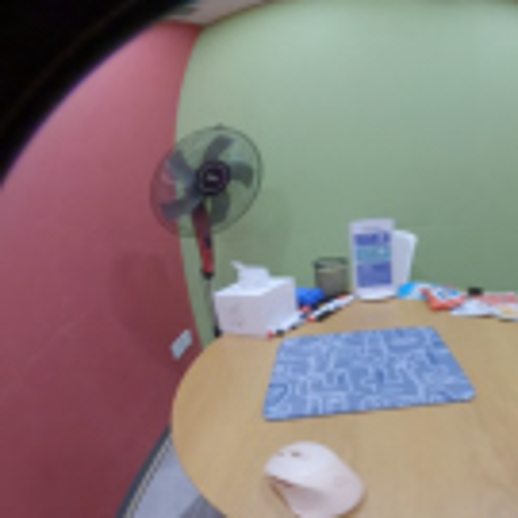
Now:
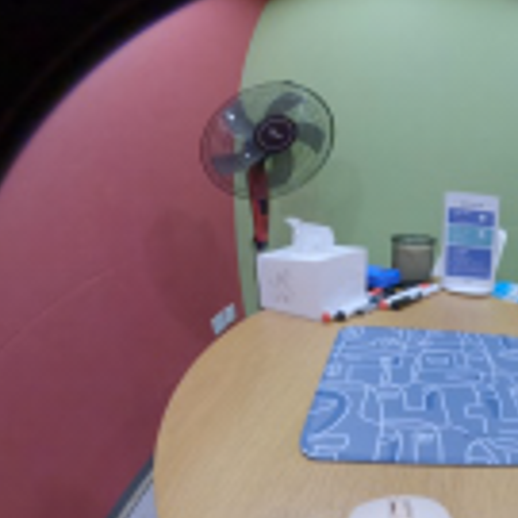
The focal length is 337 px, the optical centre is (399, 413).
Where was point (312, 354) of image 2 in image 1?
[264, 361]
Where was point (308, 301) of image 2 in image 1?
[256, 323]
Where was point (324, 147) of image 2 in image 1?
[254, 182]
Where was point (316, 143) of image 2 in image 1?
[247, 180]
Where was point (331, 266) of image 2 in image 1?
[269, 296]
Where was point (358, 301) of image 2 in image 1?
[292, 318]
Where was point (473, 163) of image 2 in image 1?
[387, 175]
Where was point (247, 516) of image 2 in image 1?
[238, 454]
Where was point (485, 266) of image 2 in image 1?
[387, 275]
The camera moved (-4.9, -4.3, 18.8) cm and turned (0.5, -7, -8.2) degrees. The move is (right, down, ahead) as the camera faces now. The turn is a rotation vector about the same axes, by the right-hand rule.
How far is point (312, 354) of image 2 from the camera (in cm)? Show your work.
In image 1: (264, 361)
Lens distortion: too large to triangulate
Depth ≈ 39.6 cm
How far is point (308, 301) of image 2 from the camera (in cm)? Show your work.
In image 1: (256, 323)
Lens distortion: too large to triangulate
Depth ≈ 46.7 cm
